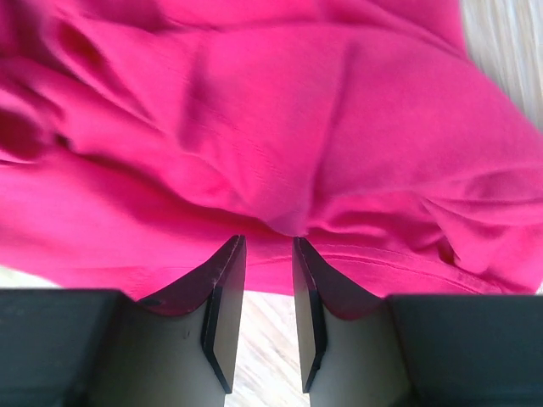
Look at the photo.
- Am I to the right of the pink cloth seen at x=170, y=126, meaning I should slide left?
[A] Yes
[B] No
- A
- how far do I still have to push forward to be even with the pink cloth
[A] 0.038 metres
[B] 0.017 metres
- B
